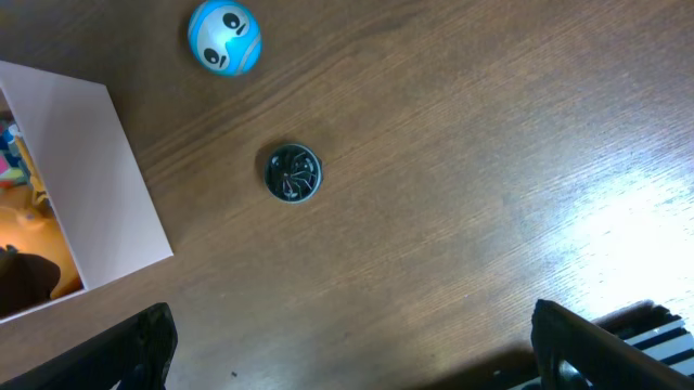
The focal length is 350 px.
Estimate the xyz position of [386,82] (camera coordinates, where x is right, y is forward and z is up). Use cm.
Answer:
(3.8, 31.4, 9.9)

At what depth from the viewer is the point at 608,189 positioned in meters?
0.294

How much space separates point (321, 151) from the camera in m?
0.330

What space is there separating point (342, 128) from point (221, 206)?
144mm

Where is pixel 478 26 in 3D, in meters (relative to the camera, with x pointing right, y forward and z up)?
(0.114, 0.296, 0.142)

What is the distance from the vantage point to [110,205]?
12.20 inches

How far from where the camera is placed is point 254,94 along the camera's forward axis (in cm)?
33.4

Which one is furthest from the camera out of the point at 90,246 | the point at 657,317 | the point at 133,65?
the point at 133,65

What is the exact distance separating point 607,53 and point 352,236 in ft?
0.862

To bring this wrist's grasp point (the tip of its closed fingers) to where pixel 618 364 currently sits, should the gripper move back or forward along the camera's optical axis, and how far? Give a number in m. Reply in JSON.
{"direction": "back", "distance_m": 0.031}

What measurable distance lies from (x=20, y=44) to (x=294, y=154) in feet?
1.081

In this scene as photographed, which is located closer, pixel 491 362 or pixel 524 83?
pixel 524 83

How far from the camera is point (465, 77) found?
0.302m

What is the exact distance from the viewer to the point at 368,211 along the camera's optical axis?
1.081 ft

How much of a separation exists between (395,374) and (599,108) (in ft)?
0.987

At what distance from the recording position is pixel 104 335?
0.244 ft

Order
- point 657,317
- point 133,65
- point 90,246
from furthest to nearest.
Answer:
point 133,65 → point 657,317 → point 90,246

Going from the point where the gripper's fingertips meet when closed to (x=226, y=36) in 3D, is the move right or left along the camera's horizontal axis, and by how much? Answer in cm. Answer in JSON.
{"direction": "left", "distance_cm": 9.2}

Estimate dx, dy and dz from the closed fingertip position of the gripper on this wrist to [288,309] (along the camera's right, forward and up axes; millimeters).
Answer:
(-55, 259, -82)

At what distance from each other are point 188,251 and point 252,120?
153 mm

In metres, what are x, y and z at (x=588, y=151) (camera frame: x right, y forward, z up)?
(0.206, 0.294, 0.036)

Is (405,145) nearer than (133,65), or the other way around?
(405,145)

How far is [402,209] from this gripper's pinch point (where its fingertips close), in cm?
23.7

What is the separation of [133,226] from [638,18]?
466 millimetres

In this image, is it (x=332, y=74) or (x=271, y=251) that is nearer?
(x=332, y=74)

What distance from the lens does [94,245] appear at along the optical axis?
0.282 m

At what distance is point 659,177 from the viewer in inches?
11.31
